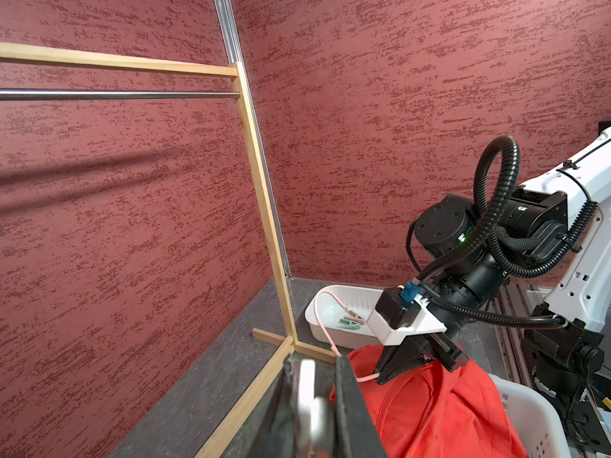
Compute the depth of the spot at (46,350) in camera coordinates. In millimetres, please. Roughly is fine. Number only.
Answer:
450
Can you tell how far the spot at (49,52) is from the camera? In millimetres, please. Roughly is fine. Number only.
Answer:
256
farther from camera: the spot at (498,384) or the spot at (478,23)?
Answer:
spot at (478,23)
Between the spot at (498,384) and the spot at (478,23), how far is it? In millimetres, please. Roughly is fine. Number only.
Answer:
676
At what distance from the camera does the spot at (346,272) appear? In millimetres, please. Roughly is fine. Number only.
Answer:
955
I need to know: is the spot at (220,365) nearer the camera than the spot at (236,321) is?
Answer:
yes
What's the 3D distance the spot at (346,272) to the spot at (46,350)? In millimetres, please. Roughly is fine. Number only.
Answer:
779
